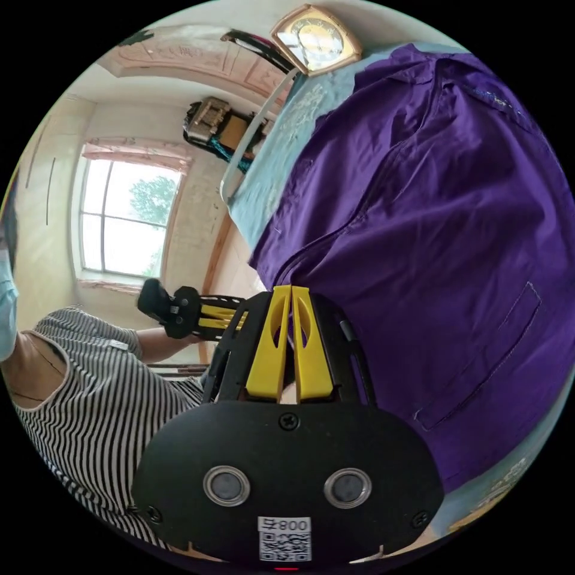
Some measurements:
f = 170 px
Depth estimate for the spot at (177, 259), please.
=> 10.7 ft
Depth estimate for the spot at (184, 193), please.
=> 8.1 ft
Depth estimate for the spot at (243, 210), please.
=> 2.5 ft
Depth estimate for the spot at (173, 269), please.
=> 10.9 ft
Depth estimate for the spot at (184, 228), please.
=> 9.6 ft
Depth estimate for the spot at (159, 215), please.
=> 8.7 ft
